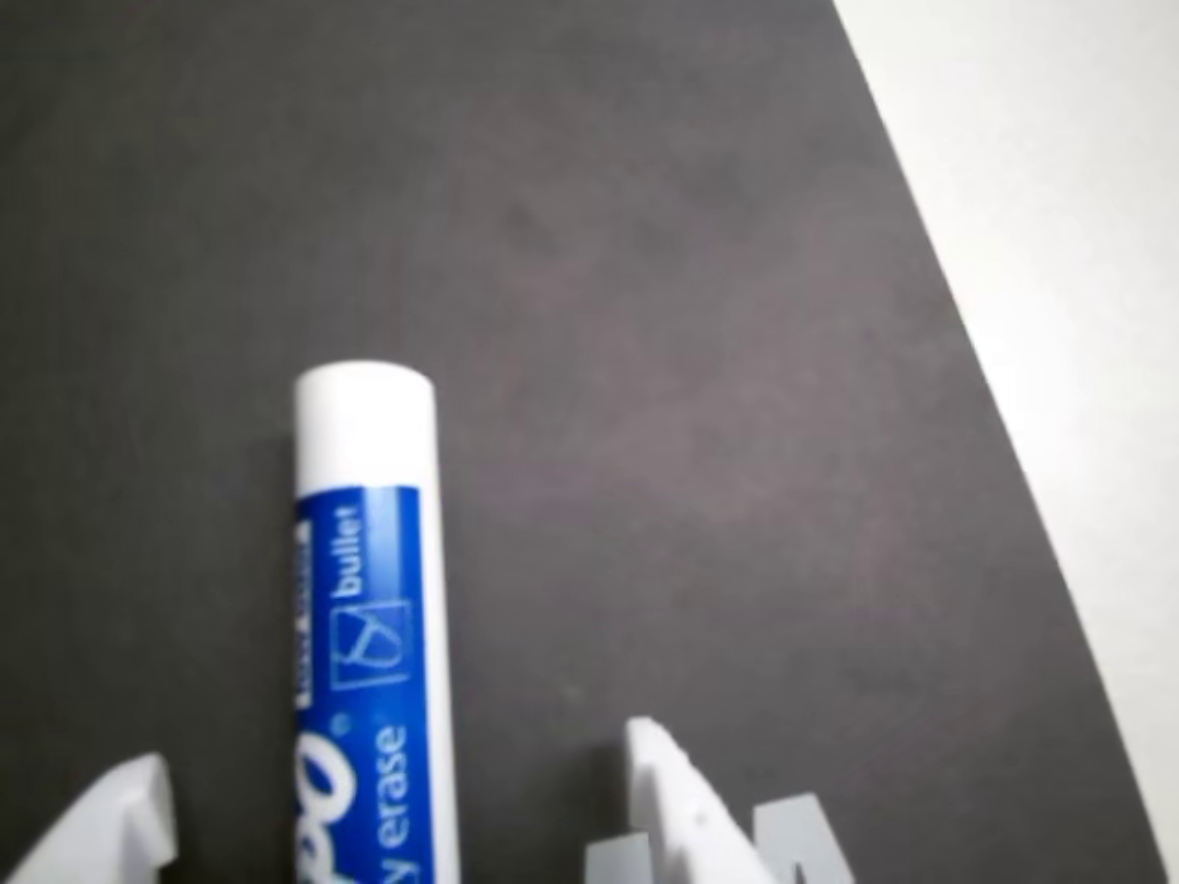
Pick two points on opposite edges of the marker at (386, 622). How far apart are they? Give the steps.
Physical size ≈ 1.6 cm
Edges: (295, 622), (444, 622)
Size in pixels = 444 - 295 = 149 px
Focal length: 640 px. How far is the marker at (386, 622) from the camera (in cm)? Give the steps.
Depth = focal length * physical size / size in pixels = 640 * 1.6 / 149 = 6.9 cm
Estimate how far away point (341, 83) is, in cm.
10.5
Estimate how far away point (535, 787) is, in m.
0.08
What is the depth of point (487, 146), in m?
0.10
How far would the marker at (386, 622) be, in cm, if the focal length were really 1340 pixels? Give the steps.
Depth = focal length * physical size / size in pixels = 1340 * 1.6 / 149 = 14.4 cm
